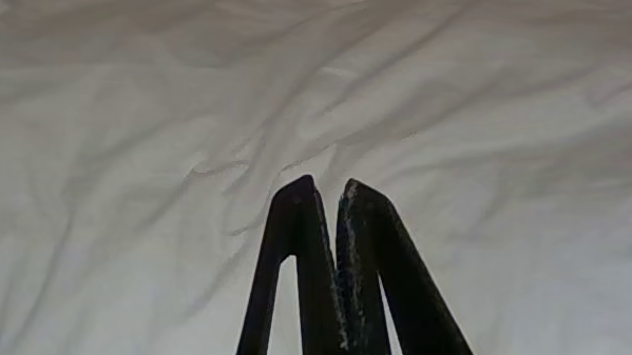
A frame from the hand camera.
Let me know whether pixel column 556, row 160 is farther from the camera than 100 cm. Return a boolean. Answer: false
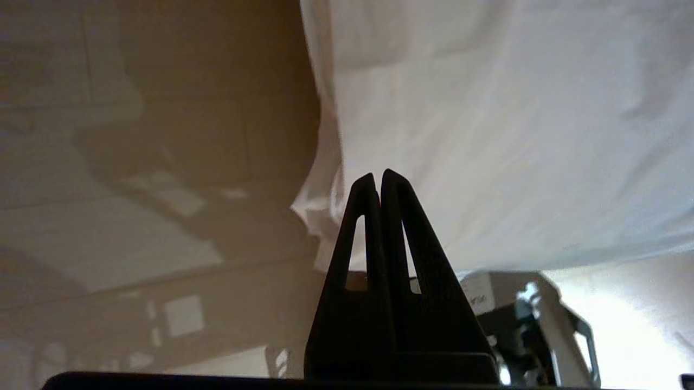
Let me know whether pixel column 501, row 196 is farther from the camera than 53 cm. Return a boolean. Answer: false
